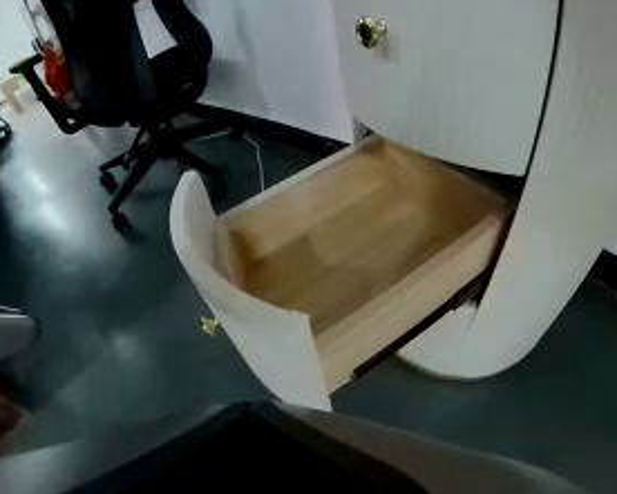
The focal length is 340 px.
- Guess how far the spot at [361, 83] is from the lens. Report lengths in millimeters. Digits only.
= 312
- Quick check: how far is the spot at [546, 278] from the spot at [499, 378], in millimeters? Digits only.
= 310
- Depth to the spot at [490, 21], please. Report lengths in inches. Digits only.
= 7.6
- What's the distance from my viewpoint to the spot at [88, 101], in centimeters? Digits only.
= 74.1
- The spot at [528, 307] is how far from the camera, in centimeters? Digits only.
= 43.2
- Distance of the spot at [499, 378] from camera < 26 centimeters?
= no
